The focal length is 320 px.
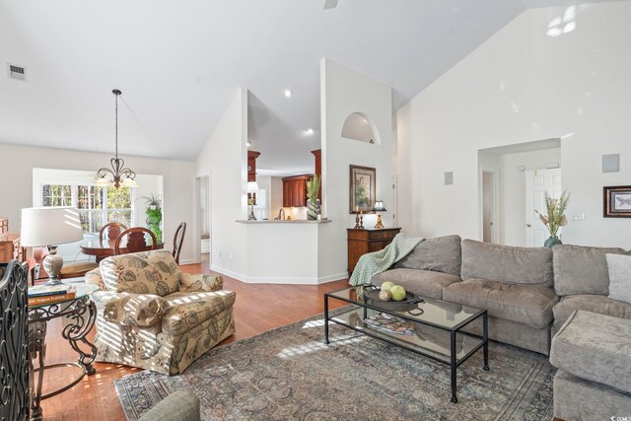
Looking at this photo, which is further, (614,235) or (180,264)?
(180,264)

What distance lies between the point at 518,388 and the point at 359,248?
3194 millimetres

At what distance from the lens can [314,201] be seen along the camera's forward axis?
5.09 metres

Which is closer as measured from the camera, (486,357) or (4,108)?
(486,357)

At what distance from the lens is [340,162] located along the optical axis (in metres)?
5.26

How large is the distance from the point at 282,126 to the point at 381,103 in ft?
6.49

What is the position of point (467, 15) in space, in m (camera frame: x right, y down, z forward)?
(2.28, -2.92, 4.77)

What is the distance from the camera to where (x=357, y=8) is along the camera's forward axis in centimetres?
418

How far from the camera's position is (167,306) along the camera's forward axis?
2.39 m

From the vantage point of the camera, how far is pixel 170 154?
21.5ft

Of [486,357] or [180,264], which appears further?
[180,264]

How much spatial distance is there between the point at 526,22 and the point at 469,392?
563 cm

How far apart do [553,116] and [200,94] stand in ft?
18.1

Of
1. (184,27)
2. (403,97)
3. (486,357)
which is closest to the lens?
(486,357)

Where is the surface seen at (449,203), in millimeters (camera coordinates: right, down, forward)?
(2535, -131, 6047)

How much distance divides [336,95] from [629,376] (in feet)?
15.3

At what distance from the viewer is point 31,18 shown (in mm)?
3557

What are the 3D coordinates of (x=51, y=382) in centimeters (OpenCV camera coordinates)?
(-187, 121, 225)

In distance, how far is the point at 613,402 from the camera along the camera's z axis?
1.61 m

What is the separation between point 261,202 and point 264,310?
725cm

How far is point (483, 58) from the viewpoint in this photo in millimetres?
5523

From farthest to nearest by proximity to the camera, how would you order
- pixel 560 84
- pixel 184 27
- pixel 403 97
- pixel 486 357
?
pixel 403 97 → pixel 560 84 → pixel 184 27 → pixel 486 357

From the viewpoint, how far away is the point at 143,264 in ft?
9.34
